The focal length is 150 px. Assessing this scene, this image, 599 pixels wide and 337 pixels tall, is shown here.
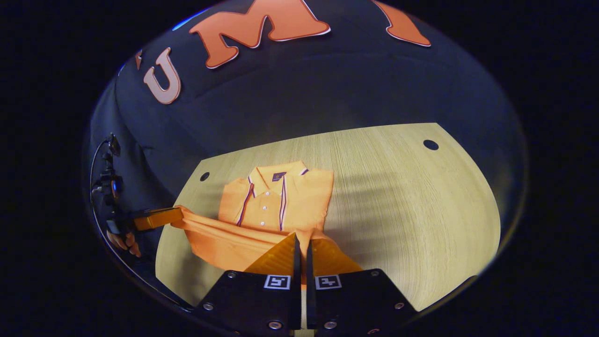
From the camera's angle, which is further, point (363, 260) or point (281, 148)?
point (281, 148)

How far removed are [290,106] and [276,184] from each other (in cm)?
26.9

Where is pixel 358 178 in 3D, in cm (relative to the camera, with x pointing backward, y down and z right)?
(-32.1, 1.5, 13.0)

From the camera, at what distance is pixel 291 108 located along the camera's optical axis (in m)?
0.425

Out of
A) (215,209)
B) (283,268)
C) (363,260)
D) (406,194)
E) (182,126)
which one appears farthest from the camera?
(182,126)

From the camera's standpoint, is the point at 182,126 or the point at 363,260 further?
the point at 182,126

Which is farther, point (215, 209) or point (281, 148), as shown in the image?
point (281, 148)

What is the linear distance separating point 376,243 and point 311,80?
0.448m

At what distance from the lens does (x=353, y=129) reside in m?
0.478

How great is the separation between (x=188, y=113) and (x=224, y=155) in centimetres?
27.5

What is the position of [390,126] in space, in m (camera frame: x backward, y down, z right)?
(-0.437, -0.185, 0.315)

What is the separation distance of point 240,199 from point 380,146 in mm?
420

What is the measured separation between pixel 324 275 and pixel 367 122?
505 millimetres

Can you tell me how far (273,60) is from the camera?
0.281 meters

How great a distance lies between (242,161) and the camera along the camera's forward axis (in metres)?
0.519

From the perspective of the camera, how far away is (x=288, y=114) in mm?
446

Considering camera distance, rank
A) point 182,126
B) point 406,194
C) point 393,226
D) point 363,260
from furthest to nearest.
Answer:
point 182,126 → point 406,194 → point 393,226 → point 363,260

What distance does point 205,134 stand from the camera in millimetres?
516

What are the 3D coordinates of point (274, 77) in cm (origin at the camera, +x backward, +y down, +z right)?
(-33.2, -29.4, -7.0)

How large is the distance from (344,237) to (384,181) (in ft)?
0.528

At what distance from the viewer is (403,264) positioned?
153mm

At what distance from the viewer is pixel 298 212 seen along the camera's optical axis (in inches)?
11.25

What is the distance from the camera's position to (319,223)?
0.853ft
